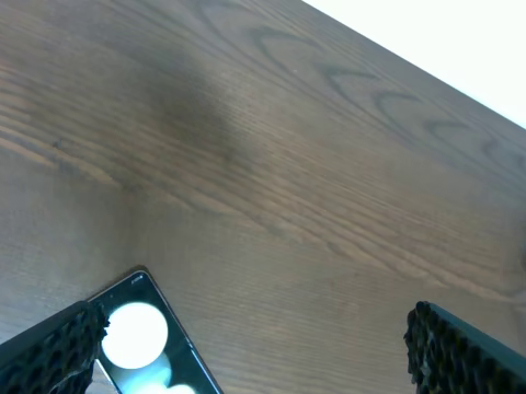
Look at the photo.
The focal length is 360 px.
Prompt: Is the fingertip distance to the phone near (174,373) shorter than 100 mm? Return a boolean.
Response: False

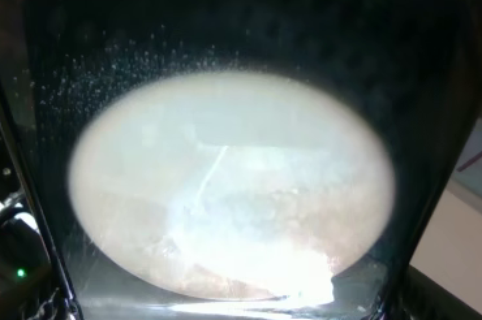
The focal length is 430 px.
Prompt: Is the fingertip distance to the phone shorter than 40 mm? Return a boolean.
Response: False

